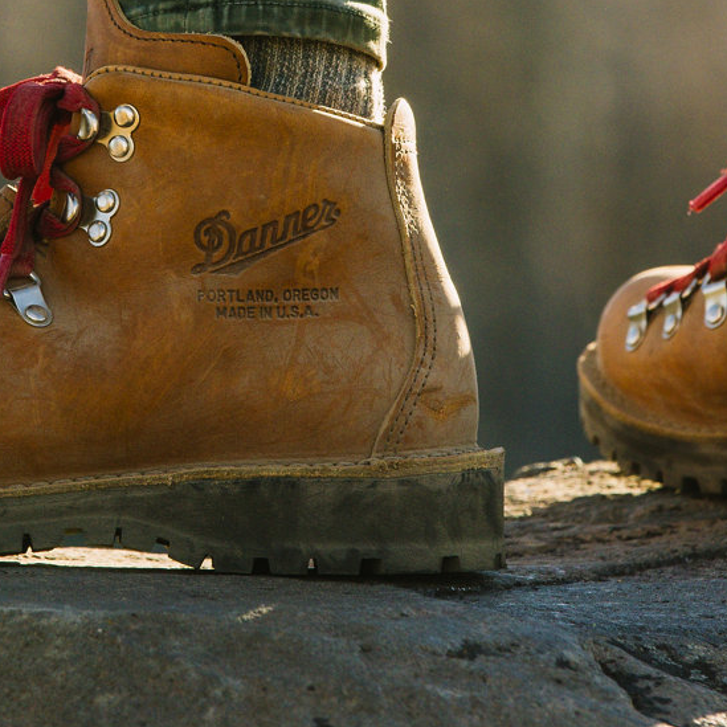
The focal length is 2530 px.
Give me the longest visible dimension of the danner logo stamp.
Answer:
around 0.049 m
